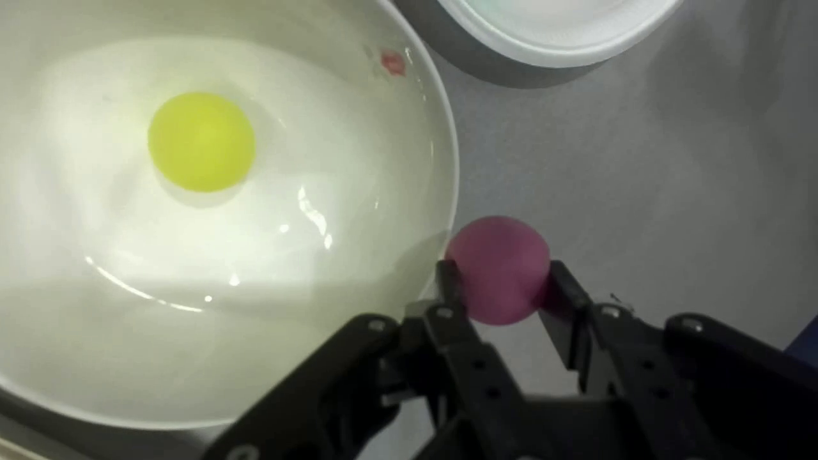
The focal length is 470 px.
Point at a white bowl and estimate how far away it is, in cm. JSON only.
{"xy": [358, 160], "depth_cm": 22.4}
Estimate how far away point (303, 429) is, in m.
0.09
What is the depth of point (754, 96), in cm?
36.5
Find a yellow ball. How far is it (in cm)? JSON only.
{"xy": [200, 142], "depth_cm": 17.5}
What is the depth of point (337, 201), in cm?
23.2
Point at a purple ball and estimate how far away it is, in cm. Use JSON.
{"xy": [498, 242], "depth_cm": 16.3}
